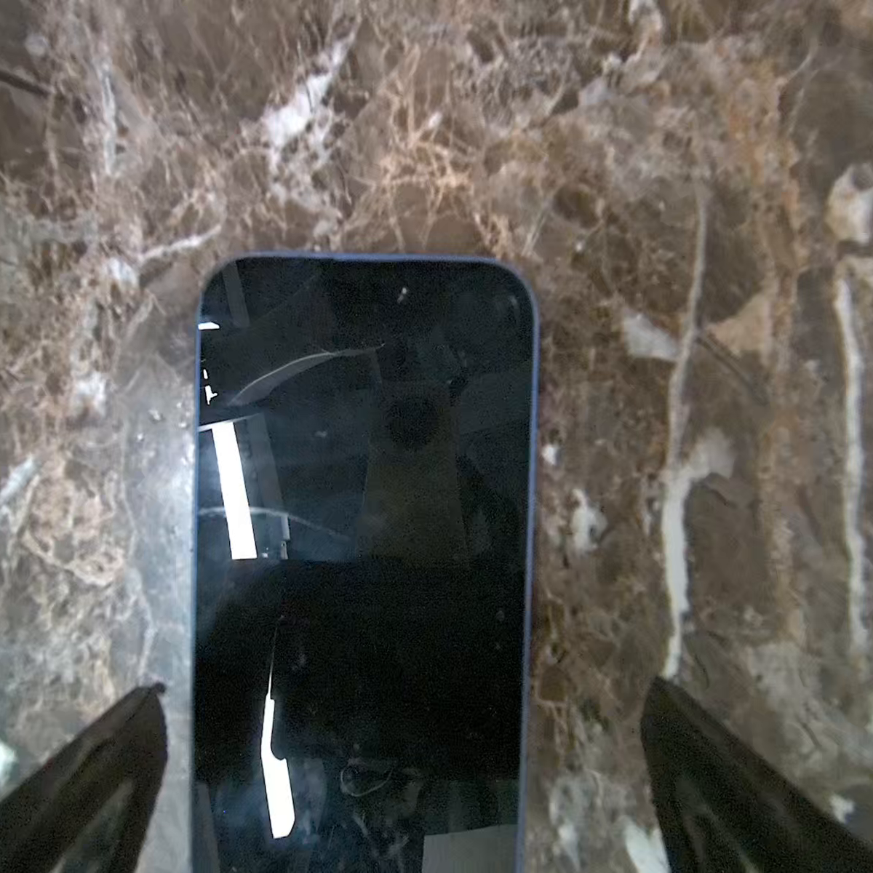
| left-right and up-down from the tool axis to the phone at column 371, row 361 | left by 0.2 in and up by 2.0 in |
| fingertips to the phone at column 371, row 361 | 2.7 in |
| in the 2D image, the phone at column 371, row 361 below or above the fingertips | above |
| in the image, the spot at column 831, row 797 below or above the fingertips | below |
